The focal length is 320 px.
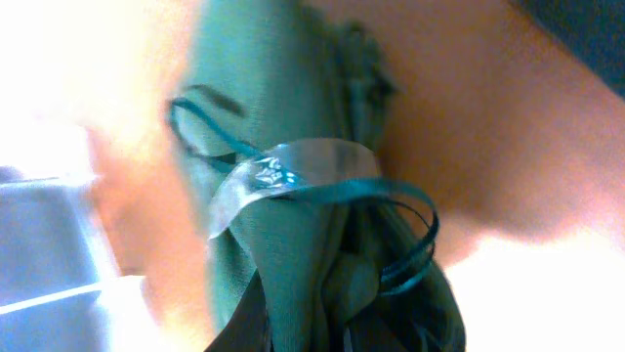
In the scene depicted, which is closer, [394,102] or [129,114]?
[394,102]

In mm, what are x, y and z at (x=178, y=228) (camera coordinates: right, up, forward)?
(-100, -41, 241)

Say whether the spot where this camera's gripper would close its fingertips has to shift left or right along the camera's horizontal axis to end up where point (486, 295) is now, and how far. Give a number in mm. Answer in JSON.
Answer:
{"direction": "right", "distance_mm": 73}

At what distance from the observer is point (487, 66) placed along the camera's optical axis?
12.4cm

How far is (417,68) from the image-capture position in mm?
138

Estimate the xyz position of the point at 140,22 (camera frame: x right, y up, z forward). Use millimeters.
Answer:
(-134, 120, 248)

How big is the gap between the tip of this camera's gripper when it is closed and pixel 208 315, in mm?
167

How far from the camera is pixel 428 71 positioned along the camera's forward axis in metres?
0.14

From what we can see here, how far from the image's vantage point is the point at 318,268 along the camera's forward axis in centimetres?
7.1

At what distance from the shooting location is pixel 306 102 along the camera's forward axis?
110 millimetres

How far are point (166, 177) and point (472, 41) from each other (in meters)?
0.22

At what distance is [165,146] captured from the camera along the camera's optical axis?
241 millimetres

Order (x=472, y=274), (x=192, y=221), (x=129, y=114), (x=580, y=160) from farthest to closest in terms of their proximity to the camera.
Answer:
(x=129, y=114)
(x=192, y=221)
(x=472, y=274)
(x=580, y=160)

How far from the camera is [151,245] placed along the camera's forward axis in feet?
0.86

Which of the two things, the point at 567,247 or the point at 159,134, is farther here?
the point at 159,134

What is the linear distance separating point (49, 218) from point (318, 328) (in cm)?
28.4

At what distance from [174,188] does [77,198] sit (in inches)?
4.64

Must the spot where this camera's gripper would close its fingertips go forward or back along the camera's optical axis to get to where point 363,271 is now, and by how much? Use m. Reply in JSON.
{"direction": "back", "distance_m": 0.020}

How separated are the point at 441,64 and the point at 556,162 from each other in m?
0.06

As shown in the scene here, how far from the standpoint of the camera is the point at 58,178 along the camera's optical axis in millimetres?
273

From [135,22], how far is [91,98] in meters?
0.10

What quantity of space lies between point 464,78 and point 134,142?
0.25 meters

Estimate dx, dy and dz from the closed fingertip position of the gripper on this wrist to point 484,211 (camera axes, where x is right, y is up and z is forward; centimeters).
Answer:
(7.1, 2.0, 3.3)

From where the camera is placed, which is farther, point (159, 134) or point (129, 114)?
point (129, 114)

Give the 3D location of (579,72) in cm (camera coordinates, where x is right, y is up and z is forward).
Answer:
(9.4, 3.5, 10.9)

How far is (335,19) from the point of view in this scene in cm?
15.6

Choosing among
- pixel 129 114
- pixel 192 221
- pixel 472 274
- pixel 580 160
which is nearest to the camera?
pixel 580 160
